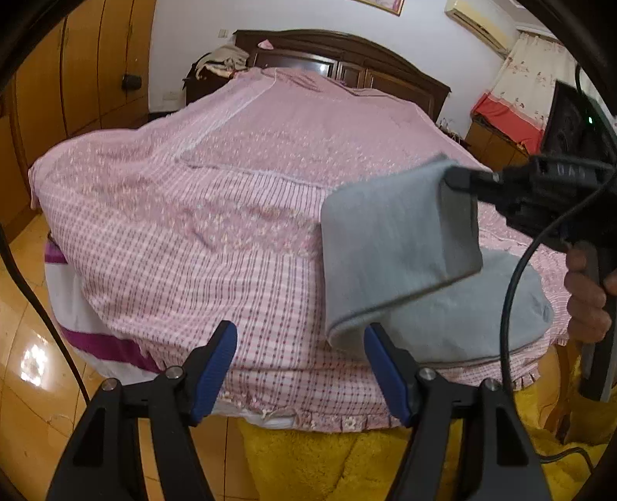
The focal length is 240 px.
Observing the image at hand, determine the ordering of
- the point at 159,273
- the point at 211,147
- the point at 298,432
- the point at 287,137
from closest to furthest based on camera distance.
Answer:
the point at 298,432 → the point at 159,273 → the point at 211,147 → the point at 287,137

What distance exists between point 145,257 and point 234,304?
3.90 inches

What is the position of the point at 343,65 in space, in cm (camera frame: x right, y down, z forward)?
(32.6, -161.3, 159.5)

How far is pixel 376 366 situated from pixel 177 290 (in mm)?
181

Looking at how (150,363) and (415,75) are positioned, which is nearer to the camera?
(150,363)

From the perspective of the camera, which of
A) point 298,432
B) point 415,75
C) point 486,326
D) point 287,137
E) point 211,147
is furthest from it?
point 415,75

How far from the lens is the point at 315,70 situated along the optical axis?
1.61 m

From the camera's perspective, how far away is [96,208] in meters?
0.17

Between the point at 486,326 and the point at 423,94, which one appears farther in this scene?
the point at 423,94

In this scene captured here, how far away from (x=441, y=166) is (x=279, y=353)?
0.605 feet

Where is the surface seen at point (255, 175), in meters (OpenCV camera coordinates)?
(-0.074, -0.106, 0.320)

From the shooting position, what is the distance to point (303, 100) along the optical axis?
3.029ft

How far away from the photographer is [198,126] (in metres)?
0.46

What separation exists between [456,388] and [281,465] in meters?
0.16

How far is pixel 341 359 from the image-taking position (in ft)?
0.56

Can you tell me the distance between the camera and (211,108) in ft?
2.04

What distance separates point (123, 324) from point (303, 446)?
19.0 centimetres

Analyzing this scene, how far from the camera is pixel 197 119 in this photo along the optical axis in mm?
499

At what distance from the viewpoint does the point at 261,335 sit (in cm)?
16.4

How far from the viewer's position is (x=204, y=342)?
0.15 metres

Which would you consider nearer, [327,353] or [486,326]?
[327,353]

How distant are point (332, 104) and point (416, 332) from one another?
1.08 m

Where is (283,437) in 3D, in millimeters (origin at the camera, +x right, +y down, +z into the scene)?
(-18, 148, 145)
